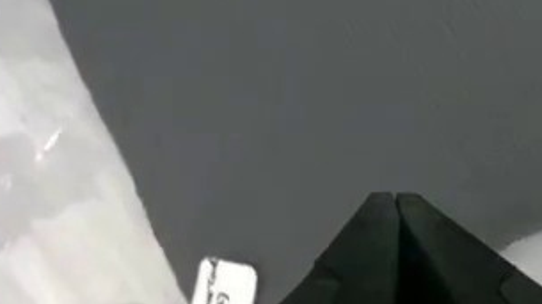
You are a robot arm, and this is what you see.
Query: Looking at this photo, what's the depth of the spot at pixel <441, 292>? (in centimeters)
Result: The spot at pixel <441, 292> sits about 7 centimeters away.
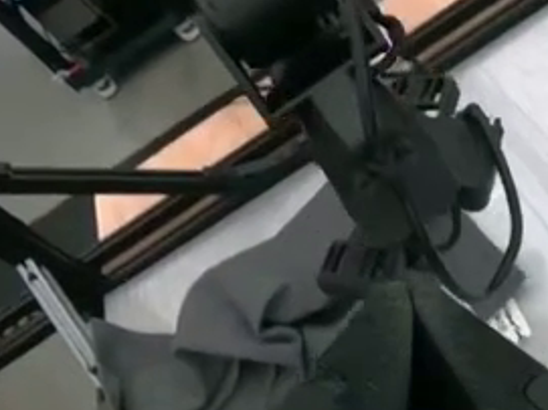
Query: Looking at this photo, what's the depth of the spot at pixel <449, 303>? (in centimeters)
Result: The spot at pixel <449, 303> sits about 9 centimeters away.
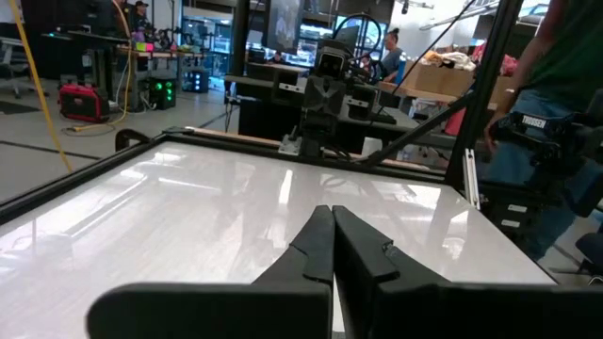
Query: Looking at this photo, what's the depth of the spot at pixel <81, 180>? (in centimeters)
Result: The spot at pixel <81, 180> sits about 51 centimeters away.
